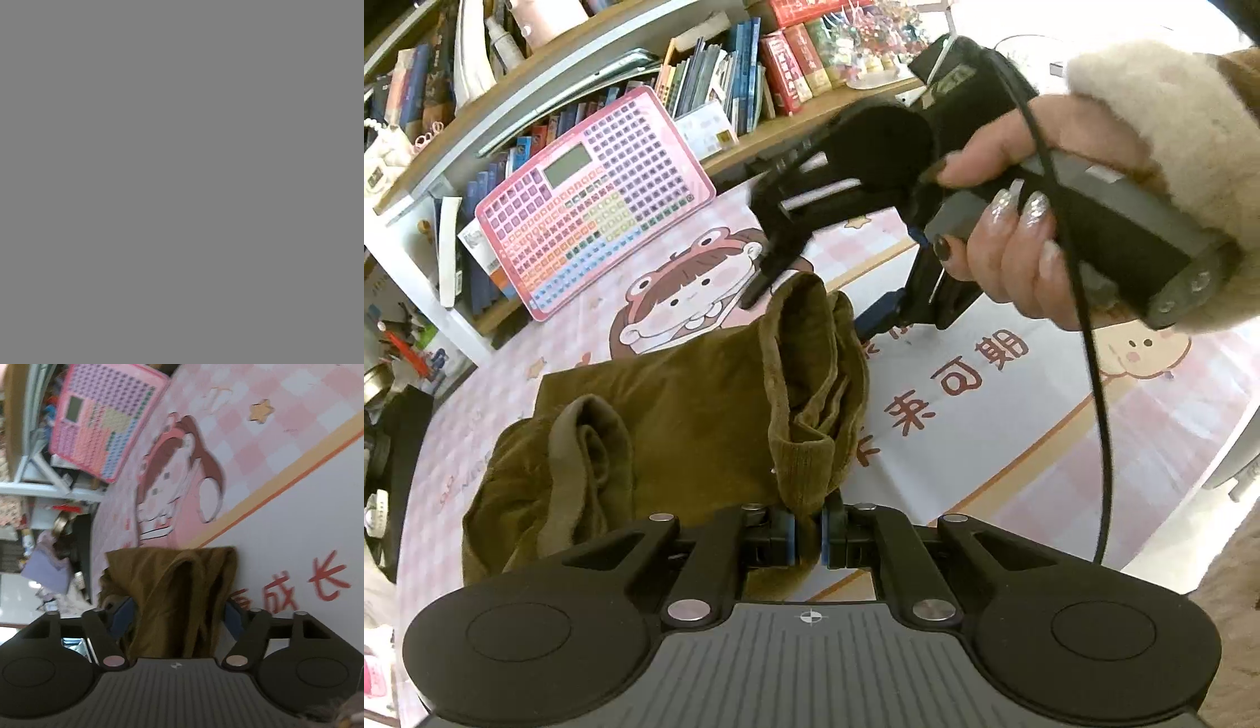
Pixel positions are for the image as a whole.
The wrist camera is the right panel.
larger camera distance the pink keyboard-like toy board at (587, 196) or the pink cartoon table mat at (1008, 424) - the pink keyboard-like toy board
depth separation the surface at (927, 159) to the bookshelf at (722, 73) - 31.9 centimetres
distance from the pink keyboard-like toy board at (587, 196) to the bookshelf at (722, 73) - 27.0 centimetres
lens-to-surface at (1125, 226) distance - 9.1 centimetres
